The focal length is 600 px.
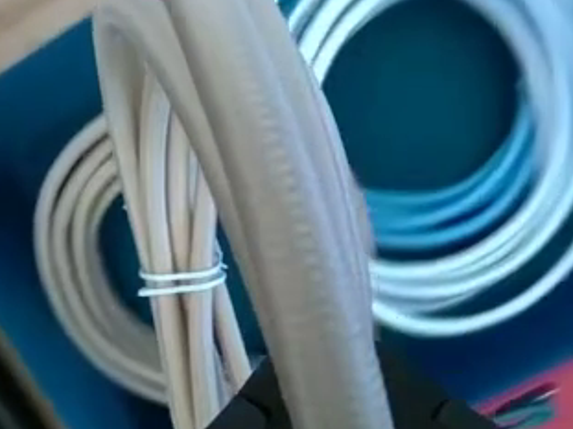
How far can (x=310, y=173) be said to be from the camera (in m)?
0.065

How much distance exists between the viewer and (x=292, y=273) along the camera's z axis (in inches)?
2.45

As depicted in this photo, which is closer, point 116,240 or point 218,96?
point 218,96

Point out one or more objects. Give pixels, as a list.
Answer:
- white cable coil (225,210)

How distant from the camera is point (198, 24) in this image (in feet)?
0.217

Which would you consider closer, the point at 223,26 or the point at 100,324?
the point at 223,26

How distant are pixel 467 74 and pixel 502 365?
0.413ft

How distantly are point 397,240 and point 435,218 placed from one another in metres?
0.020

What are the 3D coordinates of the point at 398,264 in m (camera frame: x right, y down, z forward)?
(0.049, 0.022, 0.265)

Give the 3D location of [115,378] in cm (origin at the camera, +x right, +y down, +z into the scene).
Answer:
(-7.8, 7.5, 26.6)

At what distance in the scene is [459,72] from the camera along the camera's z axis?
0.868ft

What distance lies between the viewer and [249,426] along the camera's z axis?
66 mm

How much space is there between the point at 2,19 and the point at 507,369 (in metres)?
0.274

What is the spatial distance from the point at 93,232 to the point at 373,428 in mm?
222

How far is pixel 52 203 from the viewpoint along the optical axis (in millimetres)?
254

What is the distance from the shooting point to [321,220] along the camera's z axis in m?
0.064

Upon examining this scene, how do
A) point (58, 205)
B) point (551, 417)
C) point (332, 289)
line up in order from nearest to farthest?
1. point (332, 289)
2. point (58, 205)
3. point (551, 417)

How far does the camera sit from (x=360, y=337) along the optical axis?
2.48 inches
